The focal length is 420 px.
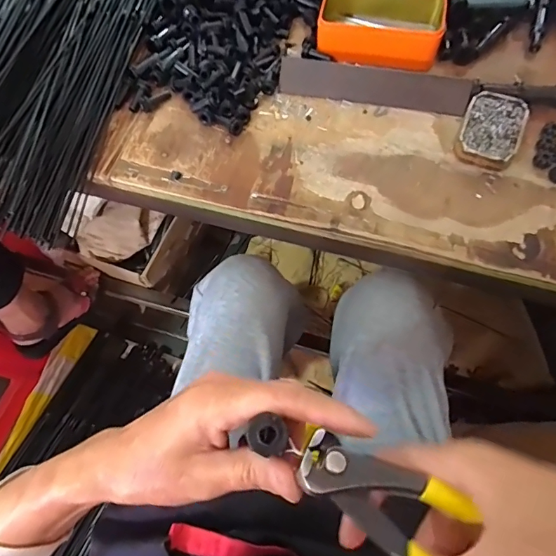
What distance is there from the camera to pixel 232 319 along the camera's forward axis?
1.572ft

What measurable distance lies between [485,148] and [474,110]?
0.045 metres

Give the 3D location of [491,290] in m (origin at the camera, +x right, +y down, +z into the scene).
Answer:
(0.524, 0.030, 1.041)

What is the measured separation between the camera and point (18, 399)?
39.63 inches

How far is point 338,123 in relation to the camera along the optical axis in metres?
0.494

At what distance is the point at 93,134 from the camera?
19.24 inches

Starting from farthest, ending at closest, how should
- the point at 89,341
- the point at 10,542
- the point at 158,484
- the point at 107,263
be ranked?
the point at 89,341 → the point at 107,263 → the point at 10,542 → the point at 158,484

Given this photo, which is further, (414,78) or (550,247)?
(414,78)

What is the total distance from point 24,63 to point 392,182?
1.479 ft

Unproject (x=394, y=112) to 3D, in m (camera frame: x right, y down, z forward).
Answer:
(0.136, -0.192, 0.493)

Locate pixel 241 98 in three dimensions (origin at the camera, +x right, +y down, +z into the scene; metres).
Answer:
(-0.042, -0.210, 0.495)

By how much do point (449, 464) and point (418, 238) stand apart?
265 millimetres

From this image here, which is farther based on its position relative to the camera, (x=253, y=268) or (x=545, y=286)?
(x=253, y=268)

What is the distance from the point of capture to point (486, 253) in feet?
1.376

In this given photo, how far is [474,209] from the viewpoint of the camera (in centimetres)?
44.0

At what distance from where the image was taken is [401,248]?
0.427 metres

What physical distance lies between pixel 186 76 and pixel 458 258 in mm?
368

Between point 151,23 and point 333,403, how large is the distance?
534 millimetres

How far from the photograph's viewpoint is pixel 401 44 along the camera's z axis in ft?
1.621

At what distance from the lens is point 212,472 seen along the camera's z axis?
0.217 m

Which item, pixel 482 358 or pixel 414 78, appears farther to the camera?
pixel 482 358

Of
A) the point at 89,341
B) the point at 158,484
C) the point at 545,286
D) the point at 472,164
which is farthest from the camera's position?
the point at 89,341

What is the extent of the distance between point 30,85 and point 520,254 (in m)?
0.567
